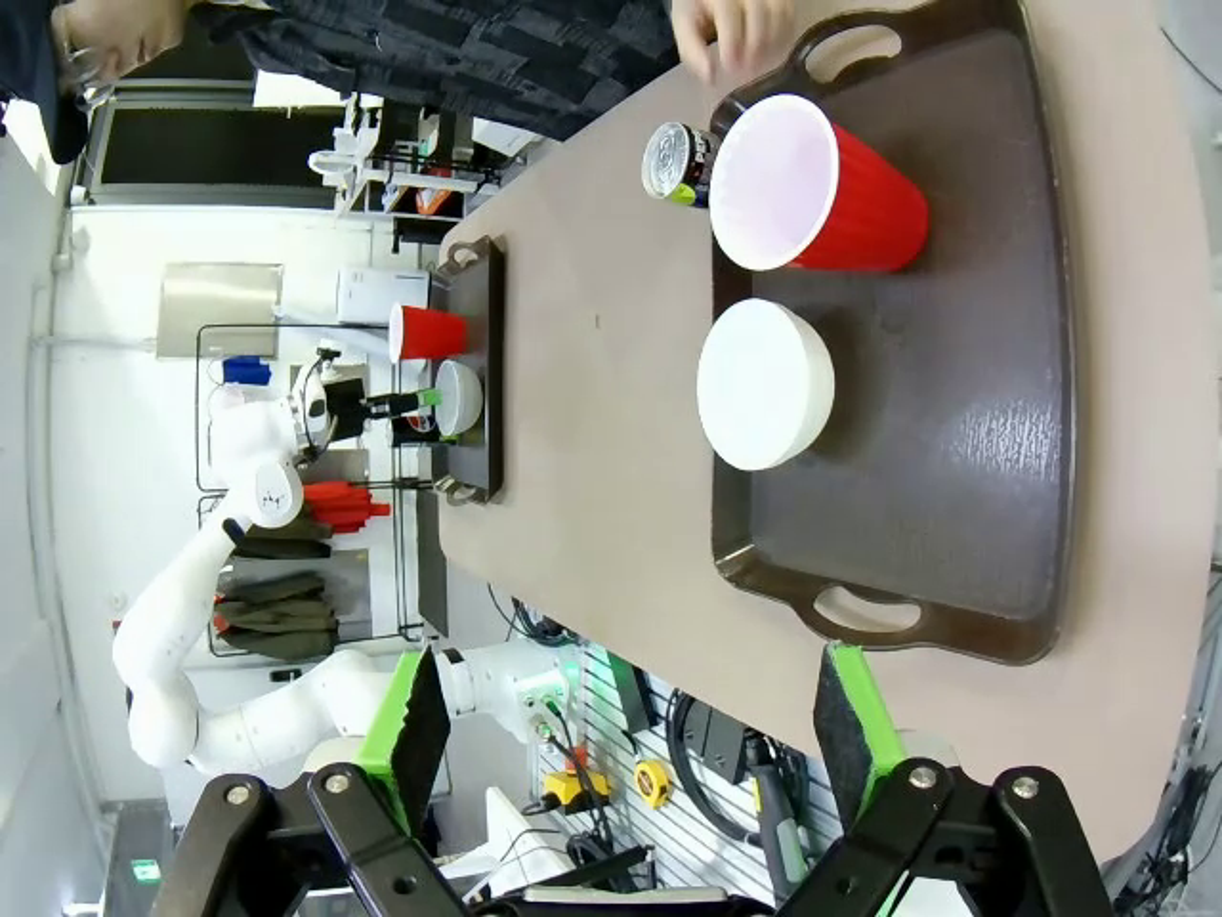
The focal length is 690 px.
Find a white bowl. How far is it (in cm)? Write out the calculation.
Pixel: (766, 377)
Opposite edges: (765, 300), (765, 469)
Span in pixels = 469 - 300 = 169 px
True span ~ 10.8 cm
Distance = focal length * true span / span in pixels = 690 * 10.8 / 169 = 44.1 cm
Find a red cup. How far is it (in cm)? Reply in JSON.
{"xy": [804, 195], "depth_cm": 33.5}
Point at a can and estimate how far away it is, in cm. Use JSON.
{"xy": [676, 167], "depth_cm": 47.4}
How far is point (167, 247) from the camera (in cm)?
368.2
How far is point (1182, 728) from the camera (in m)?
0.25
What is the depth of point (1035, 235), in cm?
31.6
